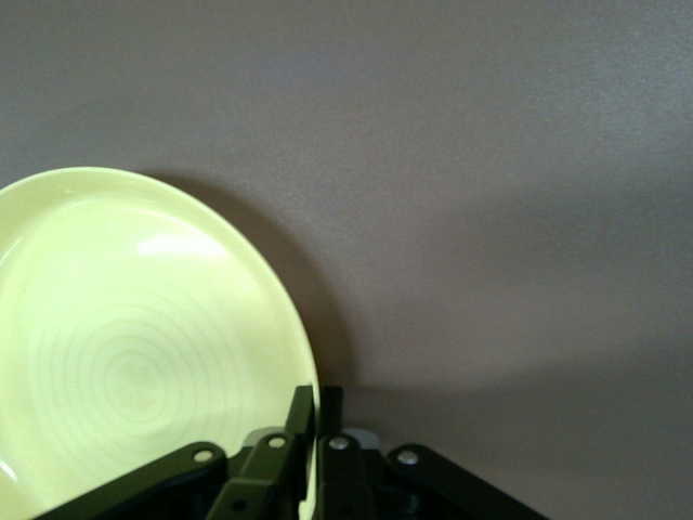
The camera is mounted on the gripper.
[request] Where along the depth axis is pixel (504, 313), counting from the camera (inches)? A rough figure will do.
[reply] Approx. 6 inches.
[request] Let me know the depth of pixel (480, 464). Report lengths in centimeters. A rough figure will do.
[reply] Approx. 15 centimeters.
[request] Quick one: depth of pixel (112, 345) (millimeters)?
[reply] Approx. 179 millimeters.
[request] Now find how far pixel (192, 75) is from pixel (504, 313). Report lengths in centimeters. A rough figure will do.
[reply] Approx. 15 centimeters.
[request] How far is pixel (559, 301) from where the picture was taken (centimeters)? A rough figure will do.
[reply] Approx. 14 centimeters.
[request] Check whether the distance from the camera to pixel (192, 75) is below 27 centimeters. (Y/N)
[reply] Y.
